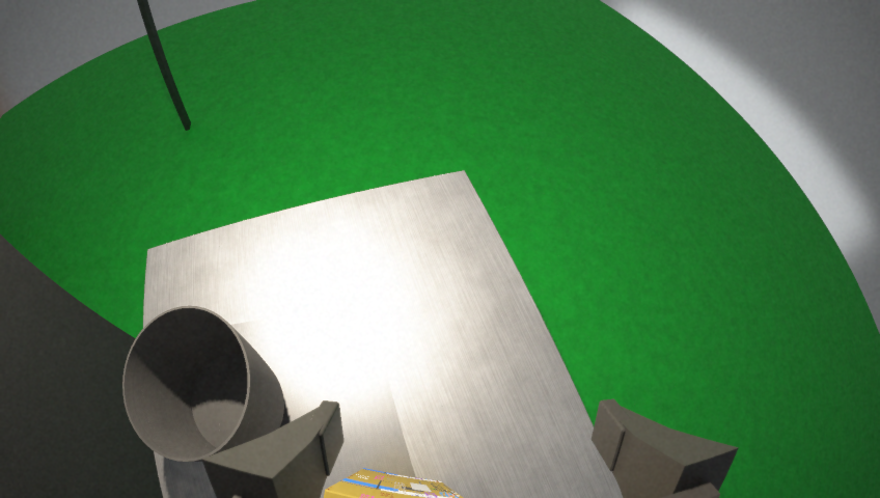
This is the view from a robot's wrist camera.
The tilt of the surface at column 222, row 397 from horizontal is 0 degrees.
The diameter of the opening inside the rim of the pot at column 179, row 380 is 13.1cm.
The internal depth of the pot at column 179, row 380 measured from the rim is 11.7cm.
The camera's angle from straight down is 33 degrees.
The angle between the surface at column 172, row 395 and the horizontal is 85 degrees.
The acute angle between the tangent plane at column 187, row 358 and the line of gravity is 5 degrees.
